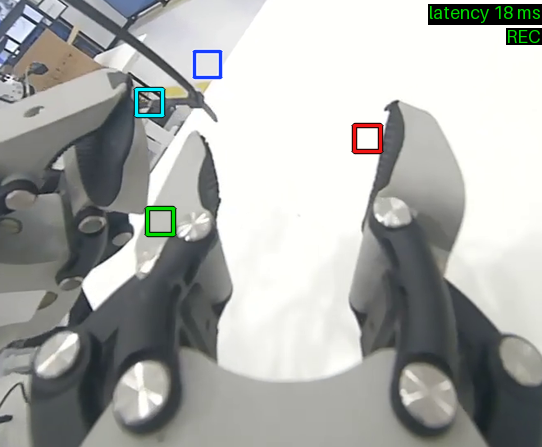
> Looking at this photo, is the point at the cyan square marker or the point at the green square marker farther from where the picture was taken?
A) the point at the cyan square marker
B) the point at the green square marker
A
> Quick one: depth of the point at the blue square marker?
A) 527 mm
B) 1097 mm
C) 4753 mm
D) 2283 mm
D
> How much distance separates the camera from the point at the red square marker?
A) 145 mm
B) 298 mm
B
